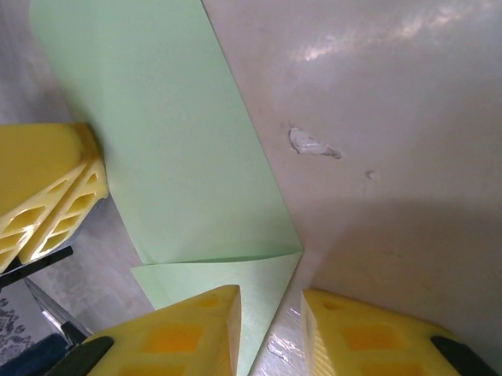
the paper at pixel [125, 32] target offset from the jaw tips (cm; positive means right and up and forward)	-4, 7, 3
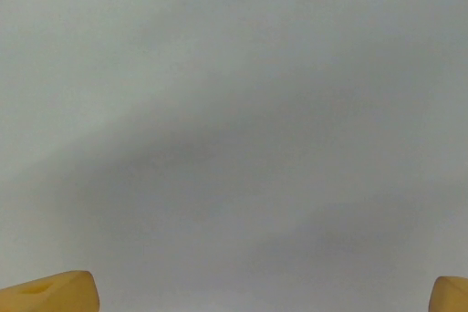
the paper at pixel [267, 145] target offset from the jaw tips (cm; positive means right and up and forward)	0, 3, 3
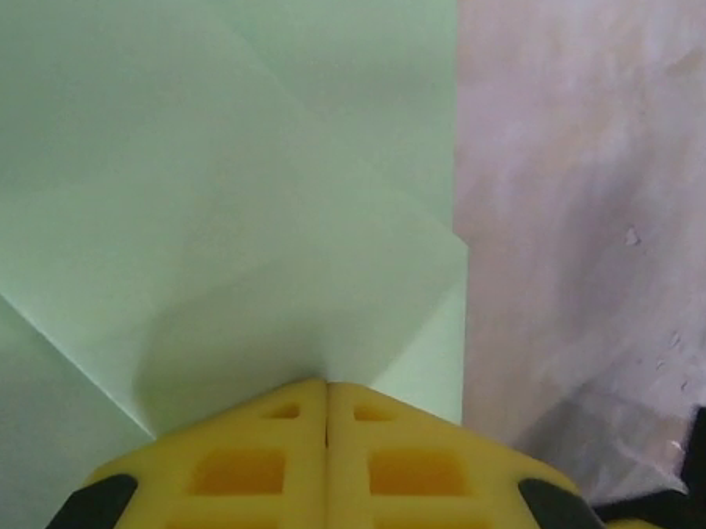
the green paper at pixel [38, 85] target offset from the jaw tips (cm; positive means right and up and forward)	-3, 6, -2
